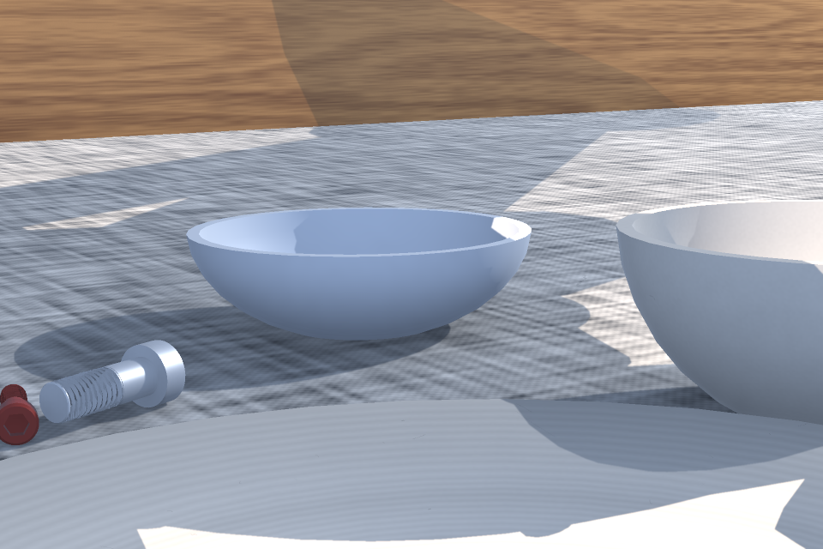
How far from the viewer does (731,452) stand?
0.670ft

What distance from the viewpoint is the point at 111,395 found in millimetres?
265

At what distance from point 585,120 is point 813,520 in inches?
35.62

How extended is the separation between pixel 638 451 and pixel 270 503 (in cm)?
5.4

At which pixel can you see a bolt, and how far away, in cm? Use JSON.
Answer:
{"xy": [16, 416], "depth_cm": 25.4}

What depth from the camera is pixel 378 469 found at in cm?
20.4

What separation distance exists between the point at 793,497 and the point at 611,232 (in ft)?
1.039

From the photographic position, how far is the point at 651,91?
120.2 centimetres

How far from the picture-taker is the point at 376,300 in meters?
0.315

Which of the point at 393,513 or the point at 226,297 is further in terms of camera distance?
the point at 226,297

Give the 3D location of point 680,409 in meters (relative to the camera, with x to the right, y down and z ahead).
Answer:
(0.041, 0.021, 0.219)

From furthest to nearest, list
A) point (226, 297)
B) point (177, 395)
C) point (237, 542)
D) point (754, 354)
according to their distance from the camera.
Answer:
point (226, 297)
point (177, 395)
point (754, 354)
point (237, 542)

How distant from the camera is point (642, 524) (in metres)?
0.192

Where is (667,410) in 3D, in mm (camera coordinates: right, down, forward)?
(39, 21, 218)

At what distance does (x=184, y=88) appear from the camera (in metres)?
0.971

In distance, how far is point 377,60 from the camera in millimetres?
1052

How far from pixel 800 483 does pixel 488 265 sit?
137 millimetres

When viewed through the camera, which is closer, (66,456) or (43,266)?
(66,456)
